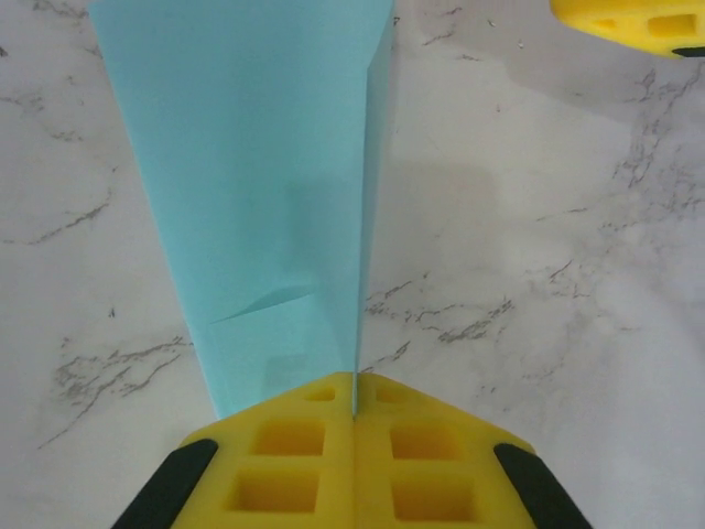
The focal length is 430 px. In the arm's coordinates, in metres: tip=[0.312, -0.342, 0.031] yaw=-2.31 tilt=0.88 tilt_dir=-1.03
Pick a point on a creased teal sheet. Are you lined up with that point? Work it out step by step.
Creased teal sheet: pixel (250, 99)
Going straight down, the gripper lands at: (330, 397)
Error right in the image ≈ -0.029 m
Error up in the image ≈ 0.083 m
Image right, in the arm's axes = (cos(yaw), sin(yaw)) = (cos(-2.31), sin(-2.31)) = (-0.674, -0.739)
Image up, in the arm's axes = (-sin(yaw), cos(yaw)) = (0.739, -0.674)
Move = error right × image right + error up × image up = -0.029 × (-0.674, -0.739) + 0.083 × (0.739, -0.674) = (0.081, -0.035) m
New position = tip + move = (0.312, -0.342) + (0.081, -0.035) = (0.393, -0.377) m
Distance to move = √(0.081² + (-0.035)²) = 0.088 m
Lined up (within 0.02 m)? 0.088 ≥ 0.02, so no
